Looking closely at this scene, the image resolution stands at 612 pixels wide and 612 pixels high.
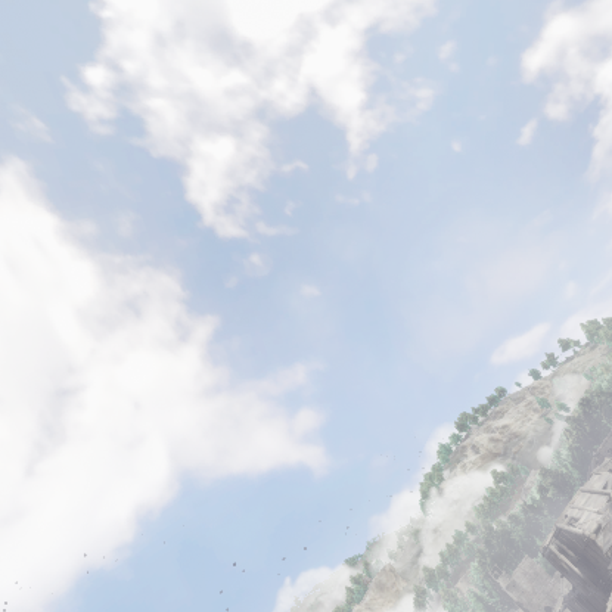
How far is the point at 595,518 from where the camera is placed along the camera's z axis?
40.5m

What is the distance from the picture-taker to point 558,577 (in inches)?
2666

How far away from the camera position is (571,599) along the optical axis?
5208 cm

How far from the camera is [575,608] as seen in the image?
2141 inches

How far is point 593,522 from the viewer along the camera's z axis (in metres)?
40.4

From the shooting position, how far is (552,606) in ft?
213

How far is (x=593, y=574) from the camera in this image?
45.5 metres

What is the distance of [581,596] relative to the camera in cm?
4703
